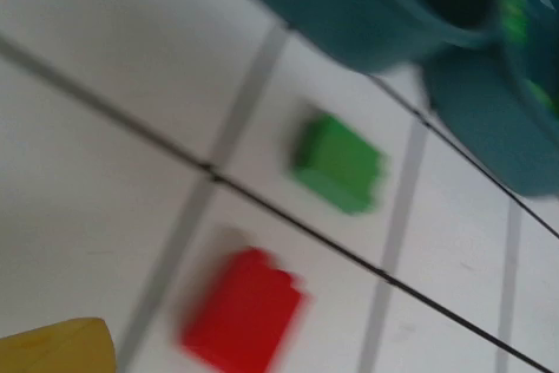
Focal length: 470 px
Prompt: Filling the blank in 'the green lego at [335, 163] is to the ___ of the red lego at [241, 322]', which word makes it true, left or right?
Response: right

Prompt: Where, right or left, would the dark teal container at [375, 17] be in a left-right mirrored copy of the picture?
Response: left

